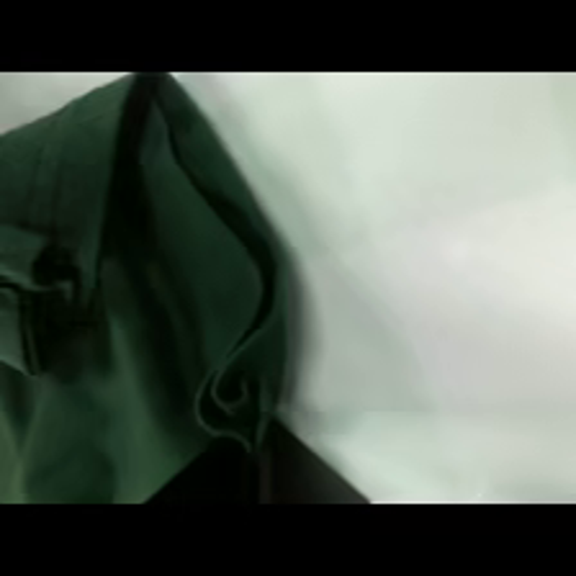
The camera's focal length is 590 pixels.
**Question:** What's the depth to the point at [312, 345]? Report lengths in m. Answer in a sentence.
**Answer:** From where the picture was taken, the point at [312, 345] is about 0.172 m away.

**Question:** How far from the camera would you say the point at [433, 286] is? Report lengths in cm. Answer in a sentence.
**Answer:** From where the picture was taken, the point at [433, 286] is about 13.8 cm away.

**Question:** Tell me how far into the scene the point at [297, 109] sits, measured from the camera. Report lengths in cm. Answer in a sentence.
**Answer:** From where the picture was taken, the point at [297, 109] is about 14.1 cm away.

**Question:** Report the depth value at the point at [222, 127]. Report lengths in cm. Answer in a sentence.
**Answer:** The camera is separated from the point at [222, 127] by 16.0 cm.

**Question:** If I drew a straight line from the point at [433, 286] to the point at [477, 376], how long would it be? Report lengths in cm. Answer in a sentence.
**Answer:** A string stretched from the point at [433, 286] to the point at [477, 376] would measure 2.5 cm.

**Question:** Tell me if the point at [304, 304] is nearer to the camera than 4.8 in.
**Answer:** No

